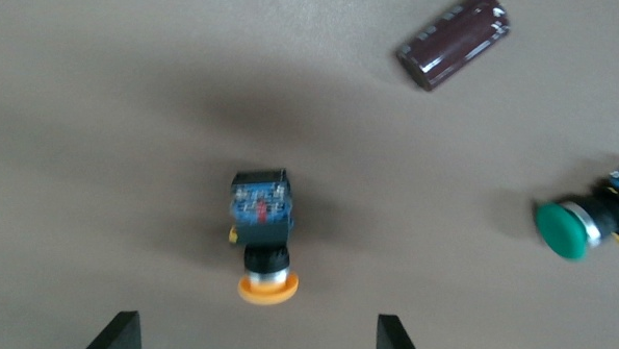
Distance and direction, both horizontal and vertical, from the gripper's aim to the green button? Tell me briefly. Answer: Shift it 18.3cm to the right and 1.7cm up.
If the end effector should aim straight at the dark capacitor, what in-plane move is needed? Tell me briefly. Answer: Correction is 10.9cm to the right and 13.3cm up.
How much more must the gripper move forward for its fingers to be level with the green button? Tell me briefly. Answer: 8.6cm more.
